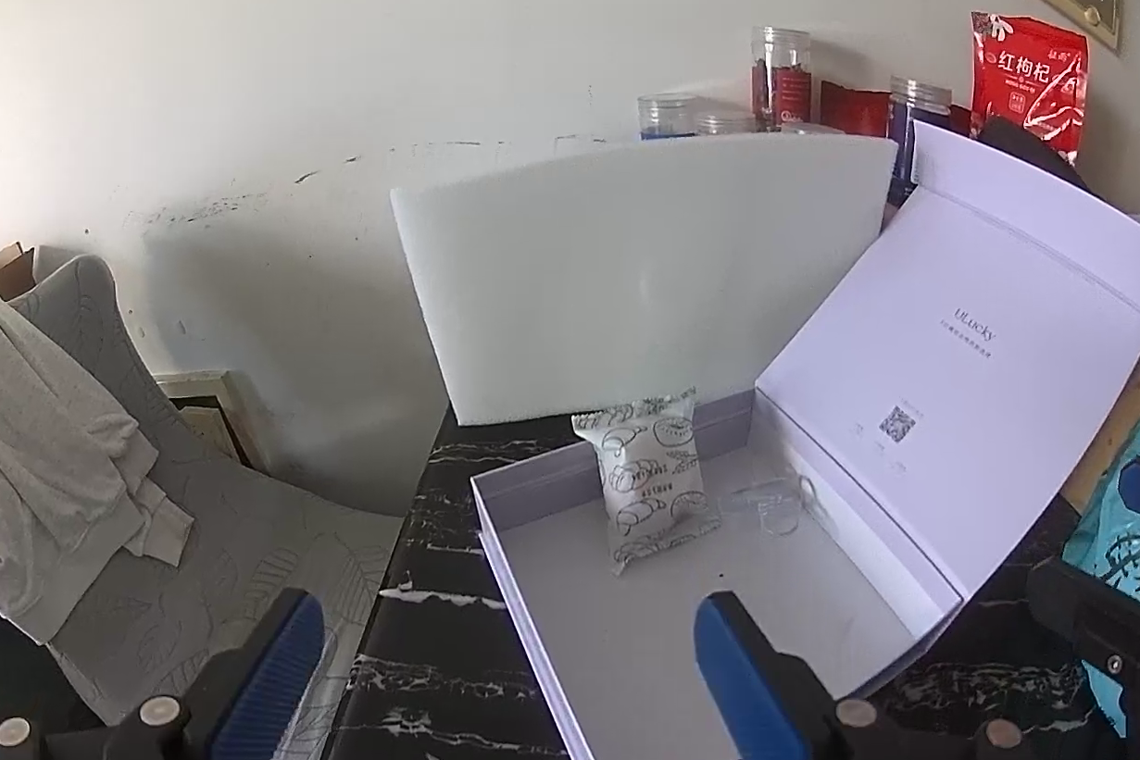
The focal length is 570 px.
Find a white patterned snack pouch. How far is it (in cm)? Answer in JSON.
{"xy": [659, 506], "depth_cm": 34.0}
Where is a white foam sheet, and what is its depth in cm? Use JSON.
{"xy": [613, 273], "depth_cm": 35.8}
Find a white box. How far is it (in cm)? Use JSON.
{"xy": [994, 373], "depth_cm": 25.4}
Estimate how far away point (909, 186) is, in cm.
35.0
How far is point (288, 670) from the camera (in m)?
0.091
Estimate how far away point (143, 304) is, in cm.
75.4
